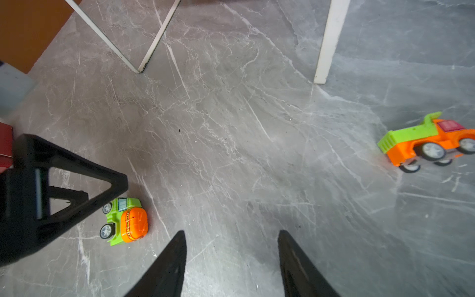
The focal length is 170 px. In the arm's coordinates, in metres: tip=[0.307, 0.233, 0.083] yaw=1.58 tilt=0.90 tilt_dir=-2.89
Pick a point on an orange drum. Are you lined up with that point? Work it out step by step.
Orange drum: pixel (134, 221)
Going straight down, the gripper lands at: (251, 230)
Error right in the picture ≈ -0.118 m
Error up in the picture ≈ 0.008 m
Picture right, in the arm's axes = (cos(yaw), sin(yaw)) = (cos(1.58), sin(1.58)) = (-0.009, 1.000)
Picture up, in the arm's axes = (-sin(yaw), cos(yaw)) = (-1.000, -0.009)
Move = error right × picture right + error up × picture up = -0.118 × (-0.009, 1.000) + 0.008 × (-1.000, -0.009) = (-0.007, -0.118) m
Target = tip + move = (0.307, 0.233) + (-0.007, -0.118) = (0.300, 0.115) m
Length of the move = √((-0.007)² + (-0.118)²) = 0.118 m
Lined up (within 0.02 m)? 0.118 ≥ 0.02, so no
